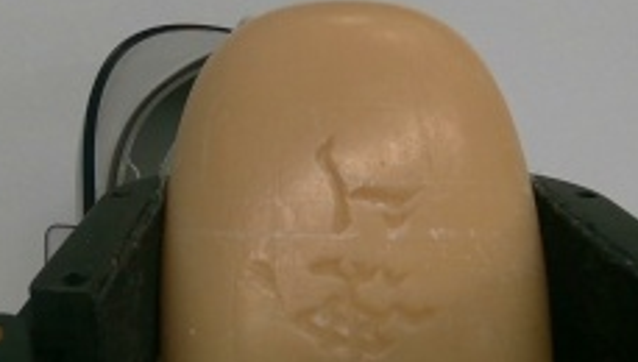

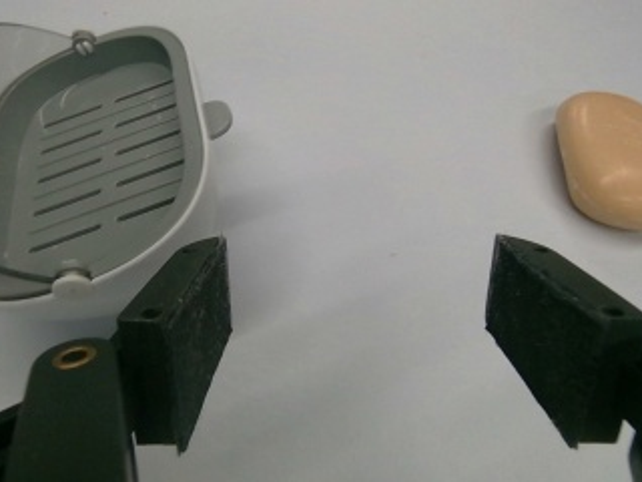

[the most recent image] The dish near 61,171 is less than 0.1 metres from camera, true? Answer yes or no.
no
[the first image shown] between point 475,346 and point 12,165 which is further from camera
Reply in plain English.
Comparing point 12,165 and point 475,346, the more distant object is point 12,165.
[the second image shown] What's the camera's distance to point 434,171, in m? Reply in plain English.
The estimated depth of point 434,171 from the camera is 0.223 metres.
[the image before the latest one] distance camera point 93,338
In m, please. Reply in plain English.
Along the camera's viewing axis, point 93,338 is 0.064 metres out.
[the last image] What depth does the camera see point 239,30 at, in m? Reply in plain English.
Looking through the camera, point 239,30 is about 0.287 metres away.
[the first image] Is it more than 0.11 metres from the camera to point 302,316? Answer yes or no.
no
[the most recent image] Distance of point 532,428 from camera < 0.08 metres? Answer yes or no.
no
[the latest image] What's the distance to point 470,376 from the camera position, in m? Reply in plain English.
As far as I can tell, point 470,376 is 0.160 metres from the camera.
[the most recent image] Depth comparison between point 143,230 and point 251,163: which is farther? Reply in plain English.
Of point 143,230 and point 251,163, the more distant from the viewpoint is point 251,163.
